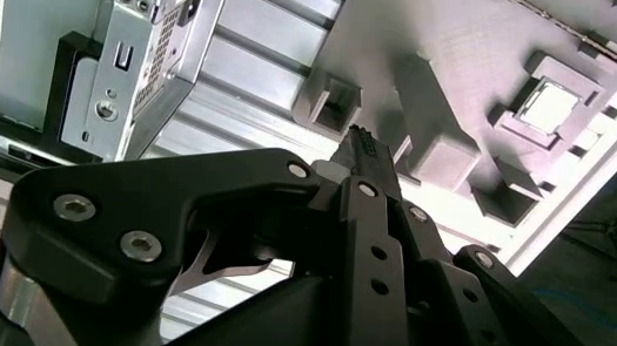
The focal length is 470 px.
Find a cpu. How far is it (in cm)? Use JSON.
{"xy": [549, 106], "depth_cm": 35.2}
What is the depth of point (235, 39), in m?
0.350
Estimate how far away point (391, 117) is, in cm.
37.4
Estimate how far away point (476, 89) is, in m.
0.361
